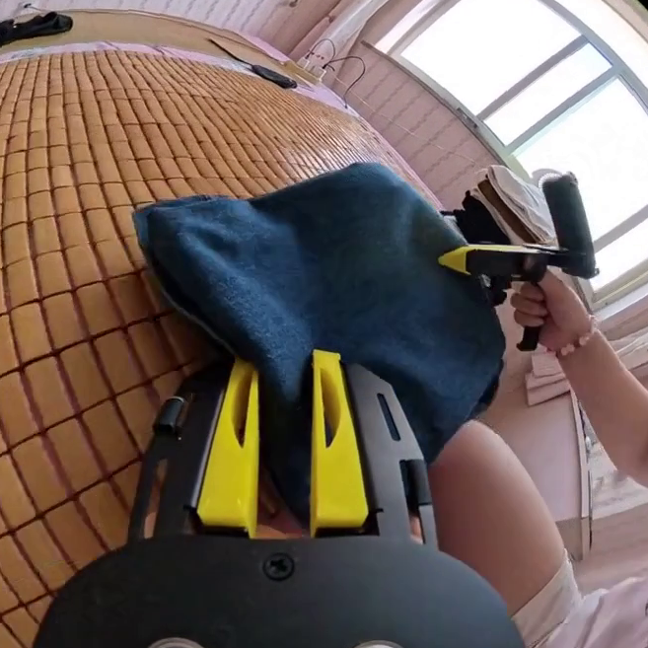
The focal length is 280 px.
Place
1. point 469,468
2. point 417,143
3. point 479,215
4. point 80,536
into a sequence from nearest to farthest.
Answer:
point 80,536 < point 469,468 < point 479,215 < point 417,143

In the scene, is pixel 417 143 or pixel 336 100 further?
pixel 417 143

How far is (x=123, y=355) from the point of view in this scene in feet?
0.510

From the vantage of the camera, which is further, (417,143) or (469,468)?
(417,143)

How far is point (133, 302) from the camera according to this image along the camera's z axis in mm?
176

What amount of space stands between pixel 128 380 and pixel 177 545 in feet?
0.490

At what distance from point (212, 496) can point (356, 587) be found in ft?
0.134

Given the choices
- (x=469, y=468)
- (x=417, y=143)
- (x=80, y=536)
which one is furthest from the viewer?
(x=417, y=143)

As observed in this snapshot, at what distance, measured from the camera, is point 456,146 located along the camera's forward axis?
57.00 inches

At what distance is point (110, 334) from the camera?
0.508 feet

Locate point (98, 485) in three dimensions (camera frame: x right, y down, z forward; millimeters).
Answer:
(-131, 94, 109)

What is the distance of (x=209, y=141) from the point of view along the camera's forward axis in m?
0.345

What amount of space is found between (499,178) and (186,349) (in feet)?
2.790

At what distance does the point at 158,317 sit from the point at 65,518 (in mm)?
155

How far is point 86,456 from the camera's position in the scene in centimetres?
11.3

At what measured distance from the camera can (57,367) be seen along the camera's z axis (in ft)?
0.398

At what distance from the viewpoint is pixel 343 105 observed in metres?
1.135

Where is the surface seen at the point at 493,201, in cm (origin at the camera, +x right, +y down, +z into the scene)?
(48.2, -34.6, 67.3)

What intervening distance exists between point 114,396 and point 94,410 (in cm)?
1.7

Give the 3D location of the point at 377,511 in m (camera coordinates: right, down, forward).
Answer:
(0.015, 0.046, 0.059)

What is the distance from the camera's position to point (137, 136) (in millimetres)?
262

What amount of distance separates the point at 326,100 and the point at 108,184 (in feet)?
3.811

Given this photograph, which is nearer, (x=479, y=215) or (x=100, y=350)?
(x=100, y=350)
